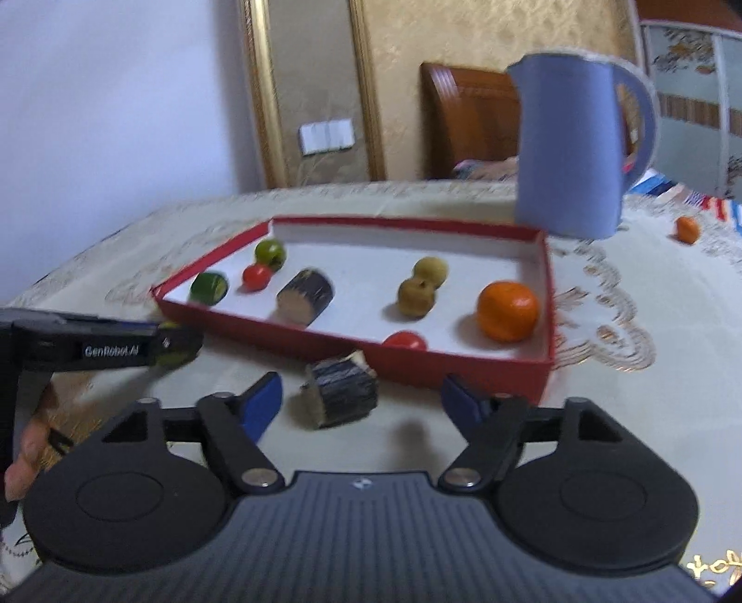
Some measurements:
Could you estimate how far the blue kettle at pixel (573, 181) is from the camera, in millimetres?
Roughly 337 mm
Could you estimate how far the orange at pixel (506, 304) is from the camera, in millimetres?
Roughly 207 mm
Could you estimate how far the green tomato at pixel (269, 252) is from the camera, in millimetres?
Roughly 346 mm
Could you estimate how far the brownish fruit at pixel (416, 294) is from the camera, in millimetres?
Roughly 244 mm
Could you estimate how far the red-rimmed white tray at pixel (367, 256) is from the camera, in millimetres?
Roughly 360 mm
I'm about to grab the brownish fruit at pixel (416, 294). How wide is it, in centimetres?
Roughly 2.8 cm
